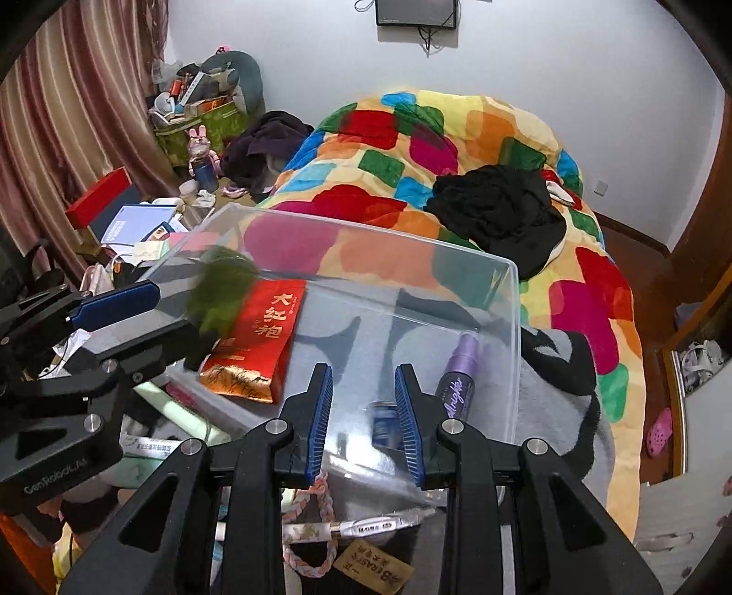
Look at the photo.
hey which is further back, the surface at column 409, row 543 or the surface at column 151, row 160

The surface at column 151, row 160.

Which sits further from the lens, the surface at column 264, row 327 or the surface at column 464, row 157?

The surface at column 464, row 157.

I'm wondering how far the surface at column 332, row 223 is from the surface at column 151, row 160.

182.9 cm.

